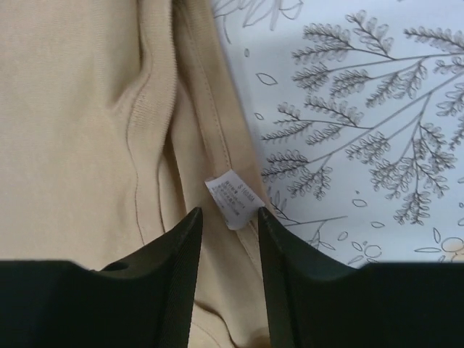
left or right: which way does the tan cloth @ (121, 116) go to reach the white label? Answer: Right
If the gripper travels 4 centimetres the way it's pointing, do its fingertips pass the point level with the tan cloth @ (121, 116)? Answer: Yes
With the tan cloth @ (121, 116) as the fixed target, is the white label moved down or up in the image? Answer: Up
